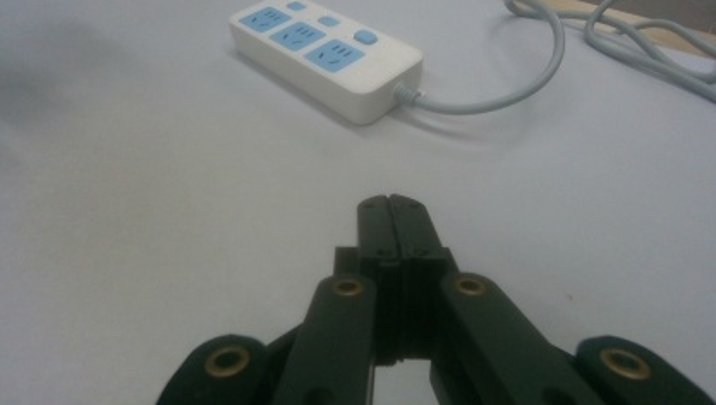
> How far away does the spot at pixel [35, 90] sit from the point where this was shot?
Roughly 30.2 cm from the viewpoint.
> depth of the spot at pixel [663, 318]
Estimated at 18.3 cm.
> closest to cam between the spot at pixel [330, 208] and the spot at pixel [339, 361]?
Looks like the spot at pixel [339, 361].
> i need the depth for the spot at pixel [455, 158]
Approximately 24.9 cm.
